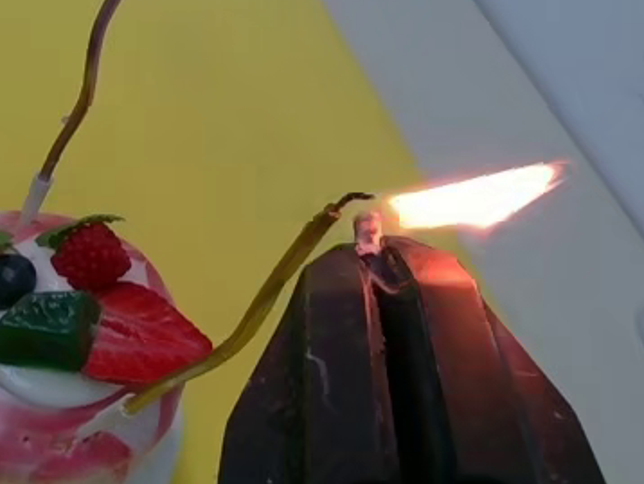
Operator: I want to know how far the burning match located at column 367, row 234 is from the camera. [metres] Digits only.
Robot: 0.092
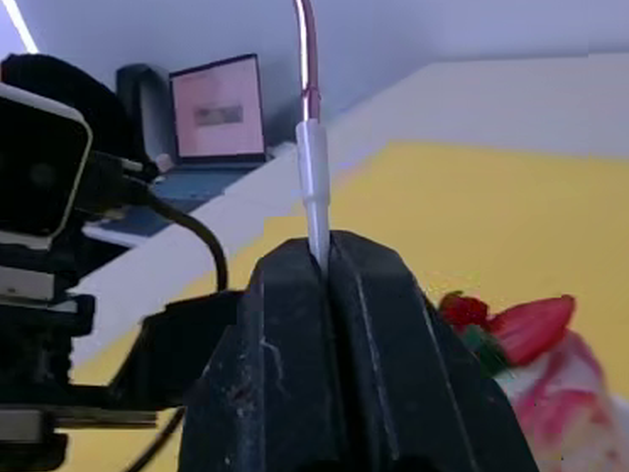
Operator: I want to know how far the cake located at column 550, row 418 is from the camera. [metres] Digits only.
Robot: 0.238
